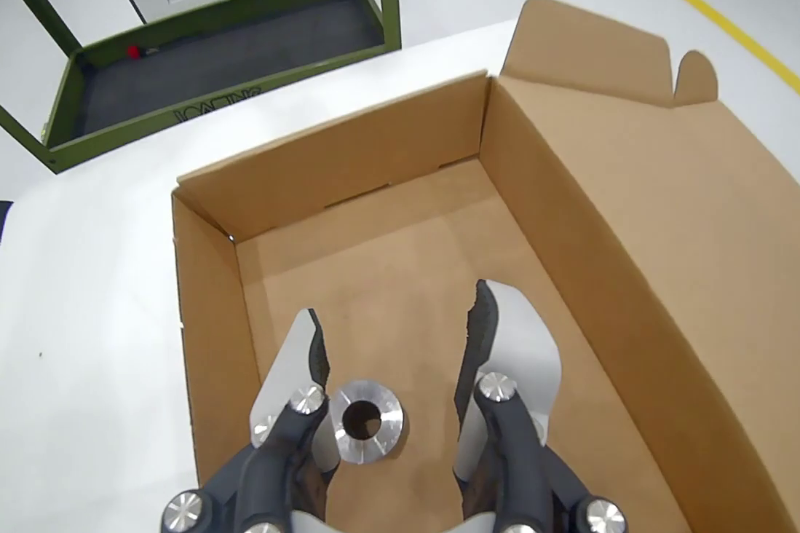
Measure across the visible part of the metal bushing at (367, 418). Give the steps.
Physical size ≈ 3.7 cm
Edge pixels: (357, 379), (379, 459)
Size in the image = √((379 - 357)² + (459 - 379)²) = 83 px
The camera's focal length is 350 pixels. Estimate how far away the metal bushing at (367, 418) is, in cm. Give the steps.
Distance = focal length · physical size / size in the image = 350 · 3.7 / 83 = 15.6 cm
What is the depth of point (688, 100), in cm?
29.3
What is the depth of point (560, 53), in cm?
22.5
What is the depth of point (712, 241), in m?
0.184
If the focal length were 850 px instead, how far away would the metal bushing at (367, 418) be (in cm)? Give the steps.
Distance = focal length · physical size / size in the image = 850 · 3.7 / 83 = 37.9 cm
